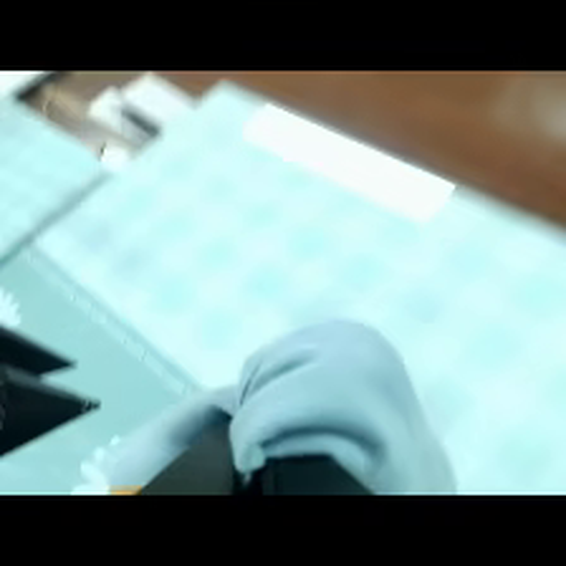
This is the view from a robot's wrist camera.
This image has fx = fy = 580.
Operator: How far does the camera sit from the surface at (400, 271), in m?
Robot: 0.641m
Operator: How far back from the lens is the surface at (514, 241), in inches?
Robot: 24.6in
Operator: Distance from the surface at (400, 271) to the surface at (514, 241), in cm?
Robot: 12.3cm
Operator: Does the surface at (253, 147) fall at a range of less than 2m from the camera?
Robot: yes
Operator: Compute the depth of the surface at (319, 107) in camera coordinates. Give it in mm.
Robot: 821mm
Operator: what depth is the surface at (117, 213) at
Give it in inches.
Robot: 32.1in
